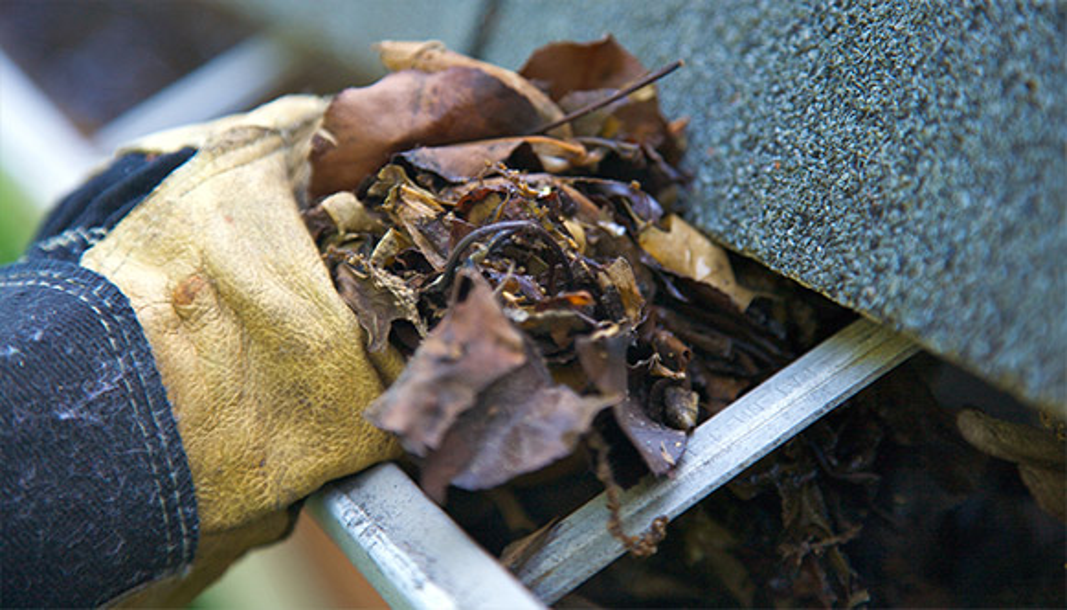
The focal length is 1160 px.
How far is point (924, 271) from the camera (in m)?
0.292
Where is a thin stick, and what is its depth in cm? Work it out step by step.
Location: (612, 98)
Opposite edges: (527, 135), (684, 63)
Span in pixels = sqrt((684 - 527)^2 + (135 - 63)^2) = 173 px
True span: about 5.4 cm
Distance from the camera = focal length * true span / span in pixels = 1160 * 5.4 / 173 = 36.2 cm
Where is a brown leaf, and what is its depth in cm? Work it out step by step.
Location: (412, 122)
Opposite edges: (313, 151), (518, 92)
Span in pixels = sqrt((518 - 313)^2 + (151 - 92)^2) = 213 px
True span: about 6.6 cm
Distance from the camera = focal length * true span / span in pixels = 1160 * 6.6 / 213 = 35.9 cm
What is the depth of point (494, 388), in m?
0.279
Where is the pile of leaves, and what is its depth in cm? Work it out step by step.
Location: (529, 261)
Opposite edges: (382, 45), (680, 456)
Span in pixels = sqrt((680 - 382)^2 + (456 - 45)^2) = 508 px
True span: about 14.4 cm
Distance from the camera = focal length * true span / span in pixels = 1160 * 14.4 / 508 = 32.9 cm
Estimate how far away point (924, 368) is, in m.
0.347
